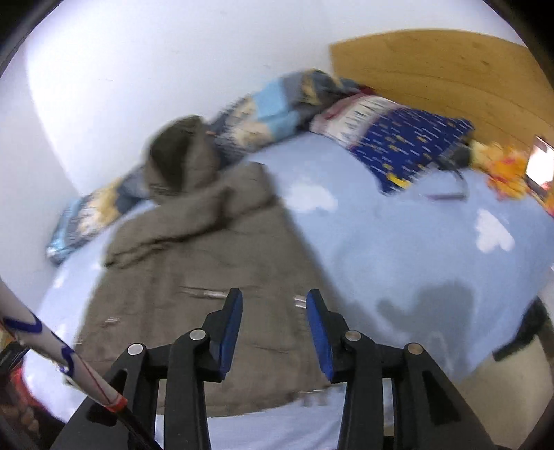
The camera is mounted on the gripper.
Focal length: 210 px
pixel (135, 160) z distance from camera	1060 mm.
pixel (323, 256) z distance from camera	334 mm.
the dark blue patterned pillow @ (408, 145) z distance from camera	398 mm.
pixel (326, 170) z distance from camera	522 mm.
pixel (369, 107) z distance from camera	556 mm.
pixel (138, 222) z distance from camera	472 mm.
